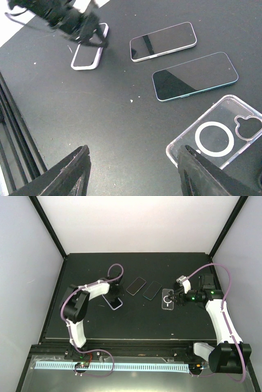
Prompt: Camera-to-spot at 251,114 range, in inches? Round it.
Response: 10 in

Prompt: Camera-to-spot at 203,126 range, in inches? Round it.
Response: 11 in

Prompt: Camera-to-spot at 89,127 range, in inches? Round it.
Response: 14 in

